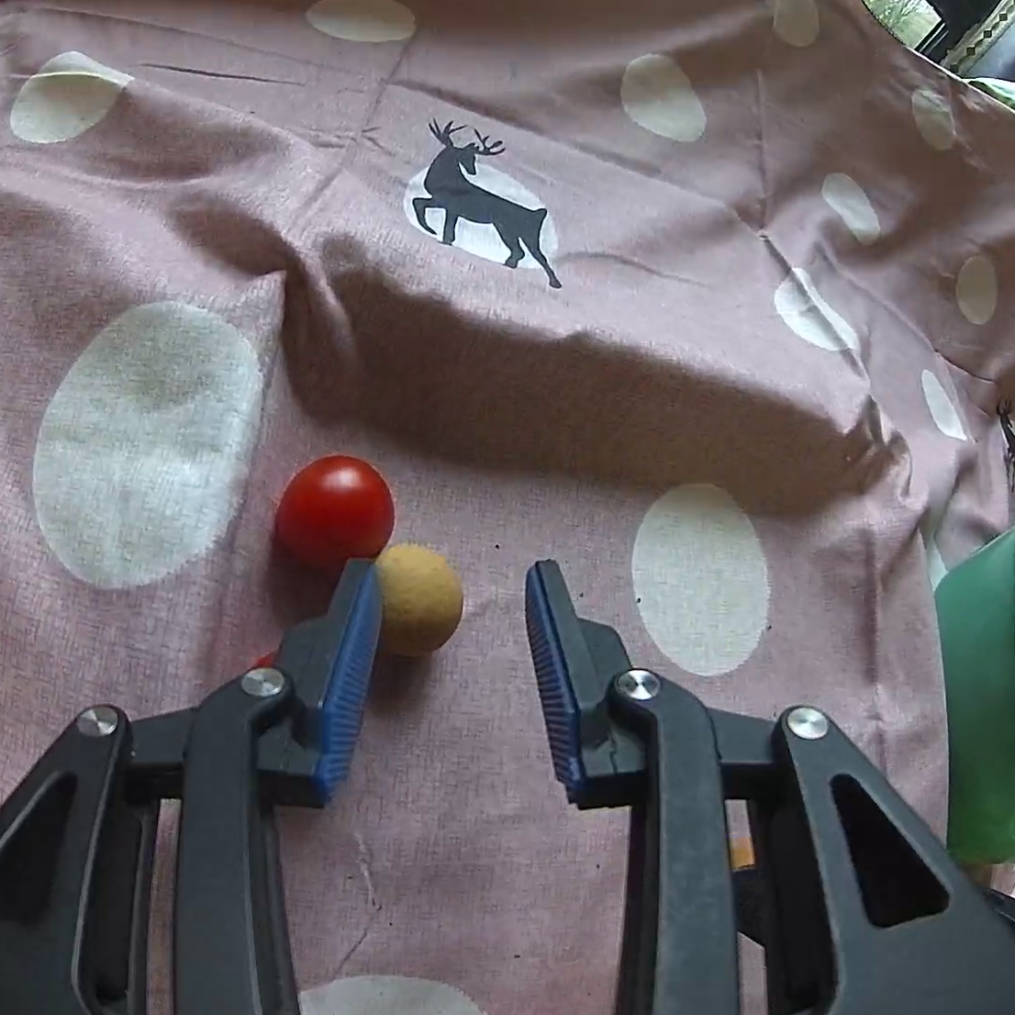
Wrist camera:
* **the red tomato at [336, 510] real width (centimetres):** 2.8
* **measured depth of the smaller tan fruit at [418, 596] (centimetres):** 12.1
* **the red tomato at [336, 510] depth (from camera) (centimetres):** 12.7
* **real distance the red tomato at [336, 510] to the smaller tan fruit at [418, 596] (centimetres):** 2.7
